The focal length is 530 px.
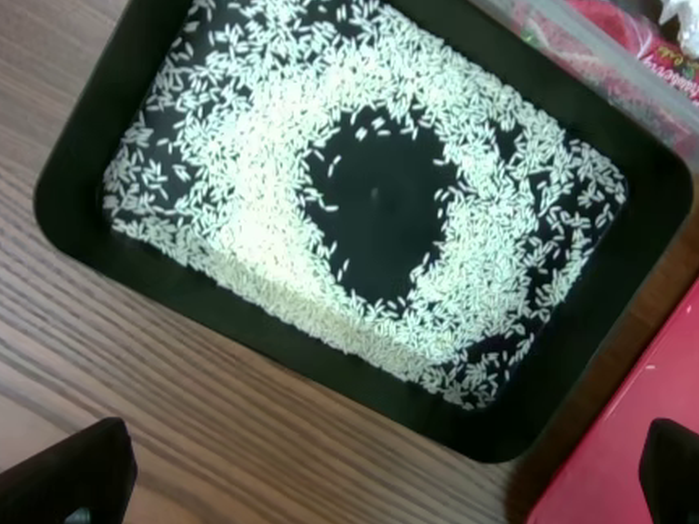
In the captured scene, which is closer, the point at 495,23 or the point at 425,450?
the point at 495,23

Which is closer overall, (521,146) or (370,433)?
(521,146)

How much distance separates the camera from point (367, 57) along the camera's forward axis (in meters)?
0.263

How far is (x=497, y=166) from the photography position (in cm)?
27.8

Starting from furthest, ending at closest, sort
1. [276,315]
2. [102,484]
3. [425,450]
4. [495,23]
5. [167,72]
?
[425,450] > [276,315] > [167,72] > [495,23] > [102,484]

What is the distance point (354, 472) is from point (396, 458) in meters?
0.027

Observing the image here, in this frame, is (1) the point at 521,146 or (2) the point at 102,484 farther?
(1) the point at 521,146

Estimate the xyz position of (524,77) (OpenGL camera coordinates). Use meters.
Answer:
(0.089, 0.094, -0.259)

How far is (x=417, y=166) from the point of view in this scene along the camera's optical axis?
0.276 metres

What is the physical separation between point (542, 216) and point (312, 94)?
14.0 cm

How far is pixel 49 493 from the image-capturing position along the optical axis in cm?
7.6

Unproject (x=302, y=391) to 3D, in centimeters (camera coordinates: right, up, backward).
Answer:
(-2.6, -7.4, -30.5)

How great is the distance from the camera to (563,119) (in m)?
0.271

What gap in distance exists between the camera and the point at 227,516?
1.046 ft

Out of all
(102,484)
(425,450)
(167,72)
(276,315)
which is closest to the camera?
(102,484)

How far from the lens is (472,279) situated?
0.956ft

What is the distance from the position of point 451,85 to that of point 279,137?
92 millimetres

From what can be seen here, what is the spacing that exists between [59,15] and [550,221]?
26.7cm

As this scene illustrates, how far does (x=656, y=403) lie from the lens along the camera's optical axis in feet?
1.037

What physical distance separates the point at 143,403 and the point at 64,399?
0.136 ft

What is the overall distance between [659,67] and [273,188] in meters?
0.203

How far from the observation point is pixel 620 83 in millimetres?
199

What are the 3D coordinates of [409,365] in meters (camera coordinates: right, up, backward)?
(0.035, -0.060, -0.302)
